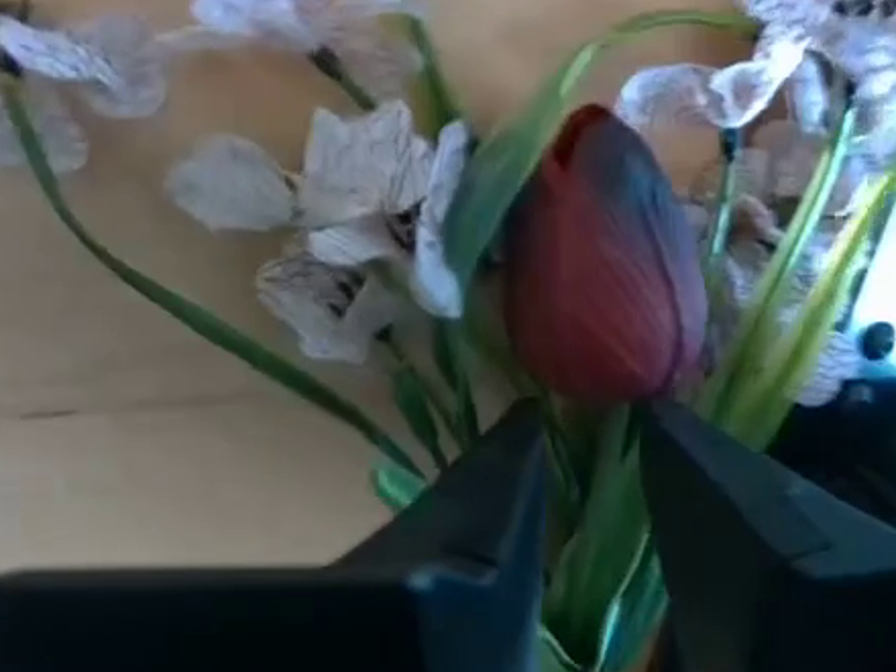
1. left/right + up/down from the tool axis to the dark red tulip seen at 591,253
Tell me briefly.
0.3cm left and 2.9cm up, then it's aligned.
